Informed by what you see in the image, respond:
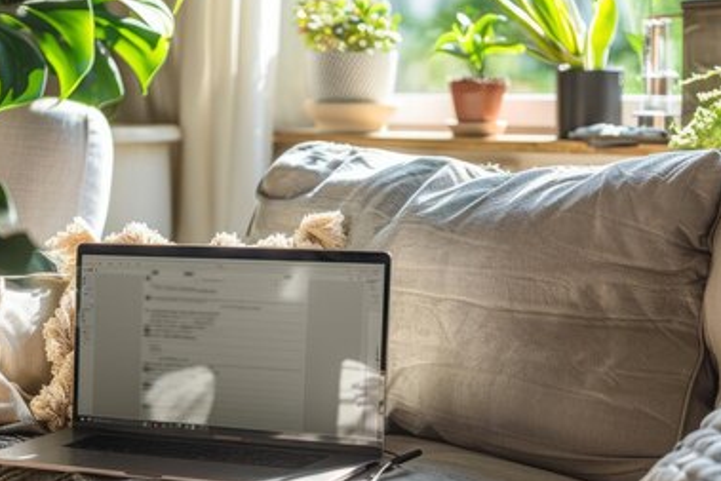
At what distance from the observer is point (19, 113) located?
9.48ft

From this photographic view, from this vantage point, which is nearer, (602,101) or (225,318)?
(225,318)

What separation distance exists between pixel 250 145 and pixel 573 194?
4.63 ft

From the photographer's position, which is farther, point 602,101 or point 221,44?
point 221,44

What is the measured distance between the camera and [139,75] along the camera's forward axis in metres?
3.23

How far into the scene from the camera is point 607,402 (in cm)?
209

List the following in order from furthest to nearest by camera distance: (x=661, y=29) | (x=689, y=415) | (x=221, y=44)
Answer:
(x=221, y=44) > (x=661, y=29) > (x=689, y=415)

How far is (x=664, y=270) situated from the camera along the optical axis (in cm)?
210

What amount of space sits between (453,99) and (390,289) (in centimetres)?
105

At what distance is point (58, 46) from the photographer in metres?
2.90

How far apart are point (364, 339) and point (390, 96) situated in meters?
1.44

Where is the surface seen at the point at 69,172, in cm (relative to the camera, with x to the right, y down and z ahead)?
(-50, -12, 283)

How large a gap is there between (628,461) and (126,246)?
2.37 feet

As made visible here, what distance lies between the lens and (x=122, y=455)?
2.10m

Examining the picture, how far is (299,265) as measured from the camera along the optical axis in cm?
216

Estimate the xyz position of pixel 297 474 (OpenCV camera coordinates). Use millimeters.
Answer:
(-76, 283, 2001)

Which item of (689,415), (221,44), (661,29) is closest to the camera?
(689,415)

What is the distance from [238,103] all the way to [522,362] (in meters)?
1.51

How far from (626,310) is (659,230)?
11 centimetres

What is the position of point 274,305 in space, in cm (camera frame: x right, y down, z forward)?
(-11, 8, 217)

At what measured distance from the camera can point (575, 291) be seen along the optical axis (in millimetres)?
2154

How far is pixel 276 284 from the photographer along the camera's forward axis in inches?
85.4

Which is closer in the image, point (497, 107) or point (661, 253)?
point (661, 253)
